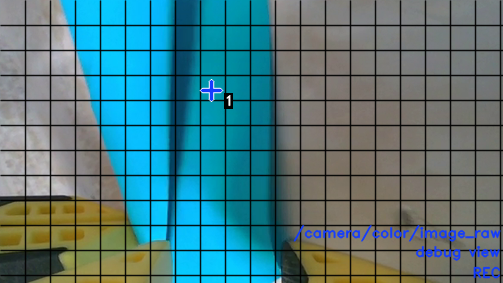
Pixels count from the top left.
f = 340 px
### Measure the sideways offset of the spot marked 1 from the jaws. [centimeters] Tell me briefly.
0.5 centimeters left to line up with the spot marked 1.

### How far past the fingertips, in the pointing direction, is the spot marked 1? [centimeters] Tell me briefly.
Looks like 1.8 centimeters.

